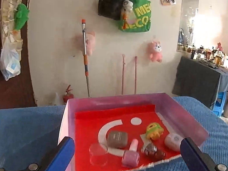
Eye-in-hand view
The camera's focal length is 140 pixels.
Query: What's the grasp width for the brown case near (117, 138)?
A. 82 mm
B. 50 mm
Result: B.
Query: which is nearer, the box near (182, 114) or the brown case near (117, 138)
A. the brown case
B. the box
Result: A.
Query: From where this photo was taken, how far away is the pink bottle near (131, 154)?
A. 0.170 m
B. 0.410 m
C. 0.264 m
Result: C.
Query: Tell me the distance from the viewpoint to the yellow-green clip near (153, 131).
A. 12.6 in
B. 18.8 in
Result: A.
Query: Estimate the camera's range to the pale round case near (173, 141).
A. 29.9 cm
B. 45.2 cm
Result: A.
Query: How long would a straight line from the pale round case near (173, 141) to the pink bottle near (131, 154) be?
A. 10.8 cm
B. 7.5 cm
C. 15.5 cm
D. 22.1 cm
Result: A.
